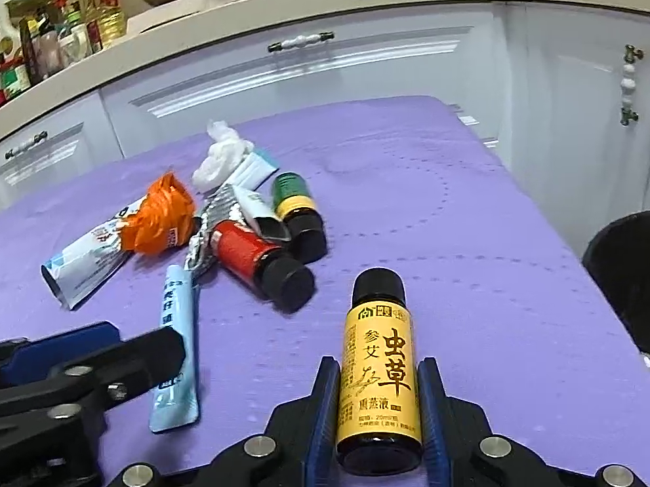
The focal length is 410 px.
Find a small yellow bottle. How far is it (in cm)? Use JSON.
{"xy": [380, 435], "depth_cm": 9.8}
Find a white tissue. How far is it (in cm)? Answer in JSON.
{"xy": [231, 148], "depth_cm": 28.3}
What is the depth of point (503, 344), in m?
0.146
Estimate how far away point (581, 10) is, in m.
0.479
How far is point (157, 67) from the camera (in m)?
0.580
